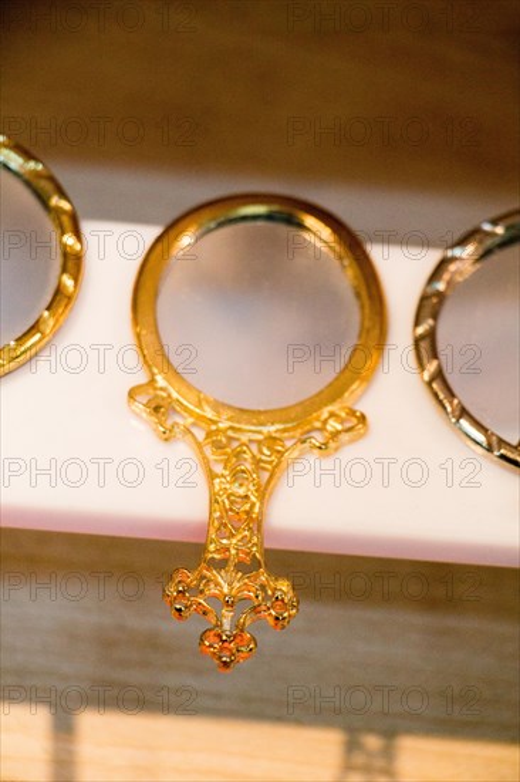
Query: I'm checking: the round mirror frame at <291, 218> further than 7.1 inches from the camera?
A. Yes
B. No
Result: A.
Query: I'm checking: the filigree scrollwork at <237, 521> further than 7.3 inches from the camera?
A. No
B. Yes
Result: B.
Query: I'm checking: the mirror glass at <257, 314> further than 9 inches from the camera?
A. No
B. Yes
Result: B.
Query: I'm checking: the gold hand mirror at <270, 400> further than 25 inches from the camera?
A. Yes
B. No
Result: B.
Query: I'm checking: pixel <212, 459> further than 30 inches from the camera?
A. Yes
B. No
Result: B.
